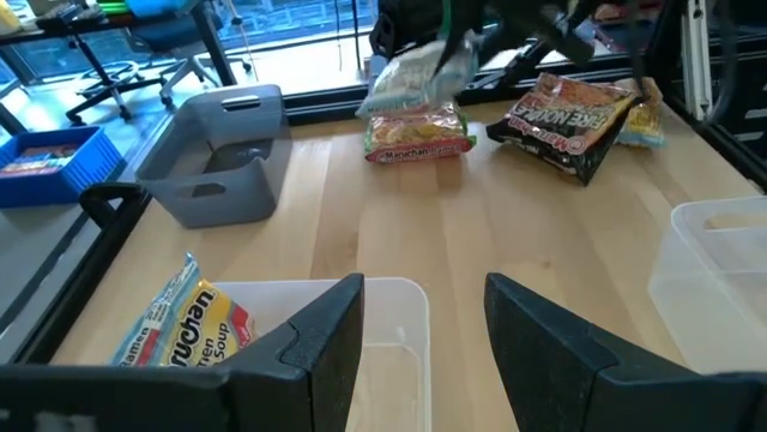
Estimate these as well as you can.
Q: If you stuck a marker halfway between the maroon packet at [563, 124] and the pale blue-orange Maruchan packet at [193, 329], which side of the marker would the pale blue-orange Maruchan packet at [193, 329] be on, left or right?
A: Left.
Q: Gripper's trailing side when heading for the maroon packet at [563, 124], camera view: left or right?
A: Left.
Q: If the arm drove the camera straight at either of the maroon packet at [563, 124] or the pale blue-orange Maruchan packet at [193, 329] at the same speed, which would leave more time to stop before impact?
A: The maroon packet.
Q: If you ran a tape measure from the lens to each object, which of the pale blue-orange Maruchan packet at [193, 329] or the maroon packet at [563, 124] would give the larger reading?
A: The maroon packet.
